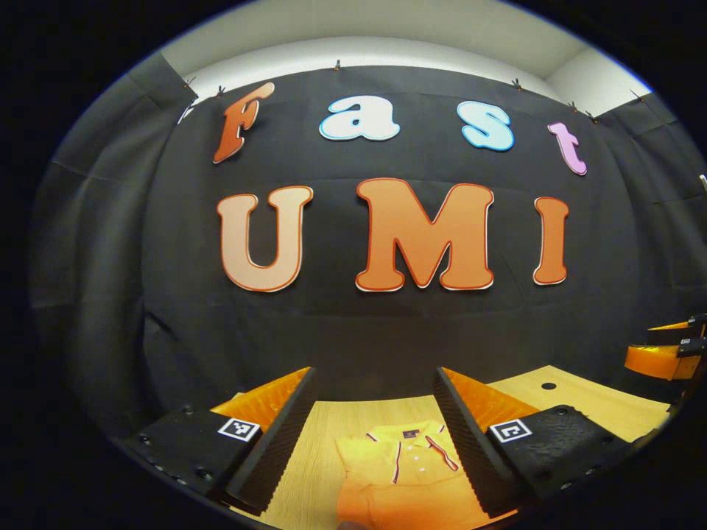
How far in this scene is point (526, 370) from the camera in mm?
597

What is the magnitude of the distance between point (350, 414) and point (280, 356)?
0.276 metres

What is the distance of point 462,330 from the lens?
1.968 feet

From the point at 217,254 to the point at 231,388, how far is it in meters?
0.499

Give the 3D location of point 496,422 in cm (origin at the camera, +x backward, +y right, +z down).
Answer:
(-6.1, 5.5, 7.3)

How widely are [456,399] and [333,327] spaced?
1.804ft

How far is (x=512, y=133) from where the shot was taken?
566 millimetres

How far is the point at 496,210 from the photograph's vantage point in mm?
580

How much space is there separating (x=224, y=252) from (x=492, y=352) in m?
0.890

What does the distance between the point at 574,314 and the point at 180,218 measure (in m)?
1.473

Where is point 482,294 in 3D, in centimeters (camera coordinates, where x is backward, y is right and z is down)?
(-59.1, 36.5, 9.6)

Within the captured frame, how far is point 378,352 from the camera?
2.014ft

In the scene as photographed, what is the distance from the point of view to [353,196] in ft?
1.979

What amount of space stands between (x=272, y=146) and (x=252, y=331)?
63.2 centimetres

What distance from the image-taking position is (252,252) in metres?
0.621

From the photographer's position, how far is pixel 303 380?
4.75 inches

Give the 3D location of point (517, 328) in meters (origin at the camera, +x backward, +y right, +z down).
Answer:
(-0.590, 0.515, 0.230)

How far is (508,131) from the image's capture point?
1.858ft
